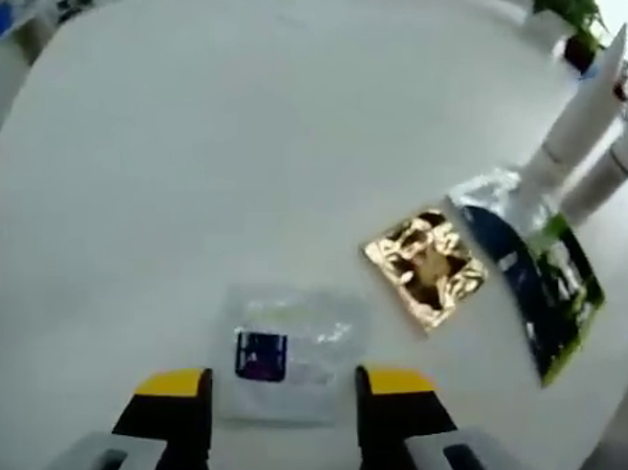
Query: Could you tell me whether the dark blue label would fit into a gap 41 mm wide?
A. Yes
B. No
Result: A. Yes
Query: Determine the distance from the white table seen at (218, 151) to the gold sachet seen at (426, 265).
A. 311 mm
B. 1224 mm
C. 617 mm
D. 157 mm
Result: D. 157 mm
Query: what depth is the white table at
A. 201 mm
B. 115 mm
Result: A. 201 mm
